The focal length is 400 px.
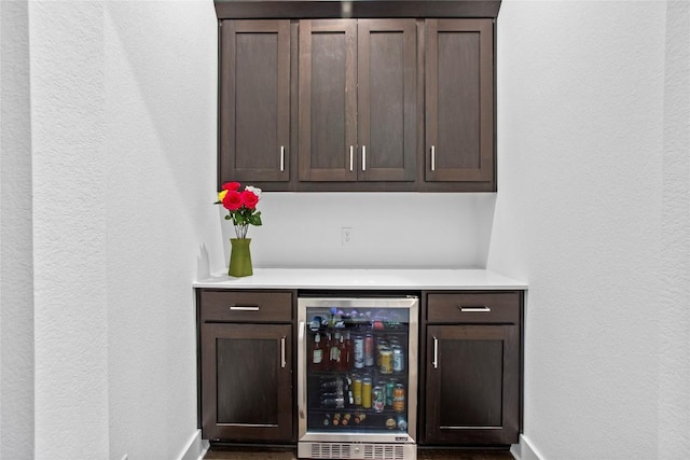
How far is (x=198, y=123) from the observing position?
207cm

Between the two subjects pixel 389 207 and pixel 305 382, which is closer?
pixel 305 382

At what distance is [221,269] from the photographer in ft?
8.16

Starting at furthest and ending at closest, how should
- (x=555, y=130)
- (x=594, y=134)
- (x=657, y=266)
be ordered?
1. (x=555, y=130)
2. (x=594, y=134)
3. (x=657, y=266)

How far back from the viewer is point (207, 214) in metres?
2.23

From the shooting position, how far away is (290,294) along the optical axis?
2.04 metres

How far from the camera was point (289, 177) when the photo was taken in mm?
2385

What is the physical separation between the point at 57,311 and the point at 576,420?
1669mm

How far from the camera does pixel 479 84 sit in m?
2.36

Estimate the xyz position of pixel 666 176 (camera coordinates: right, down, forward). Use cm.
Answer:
(74, -12, 93)

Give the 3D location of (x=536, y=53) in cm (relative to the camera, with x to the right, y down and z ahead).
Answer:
(86, -79, 180)

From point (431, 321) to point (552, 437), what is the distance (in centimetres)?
69

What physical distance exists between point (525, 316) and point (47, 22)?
2.09m

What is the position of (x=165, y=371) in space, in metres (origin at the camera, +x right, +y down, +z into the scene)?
(-0.73, 0.58, 1.65)

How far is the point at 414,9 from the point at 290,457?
2561mm

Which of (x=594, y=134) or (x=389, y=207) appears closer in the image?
(x=594, y=134)

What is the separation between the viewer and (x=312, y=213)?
2.67 meters

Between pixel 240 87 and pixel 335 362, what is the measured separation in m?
1.65

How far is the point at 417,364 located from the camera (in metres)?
2.03

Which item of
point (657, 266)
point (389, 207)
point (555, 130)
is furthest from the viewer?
point (389, 207)

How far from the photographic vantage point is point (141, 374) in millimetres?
1432

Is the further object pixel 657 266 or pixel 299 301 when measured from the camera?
pixel 299 301

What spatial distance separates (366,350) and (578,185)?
126 centimetres
